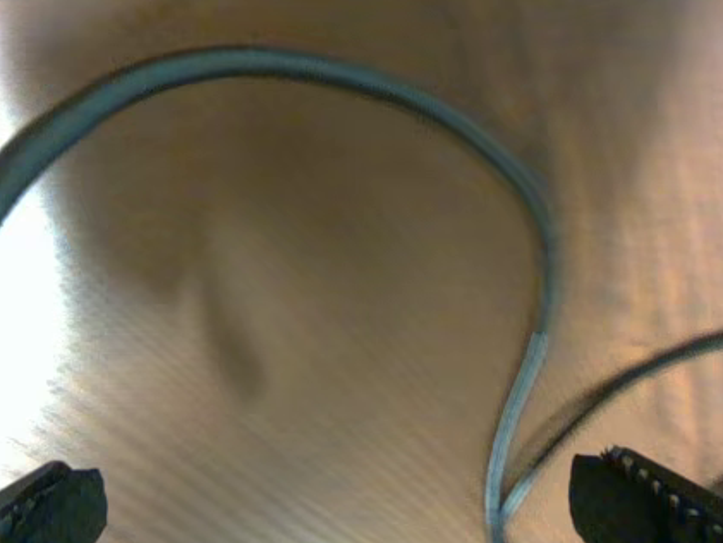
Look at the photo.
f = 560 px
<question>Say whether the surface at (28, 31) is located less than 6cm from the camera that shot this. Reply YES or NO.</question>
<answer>NO</answer>
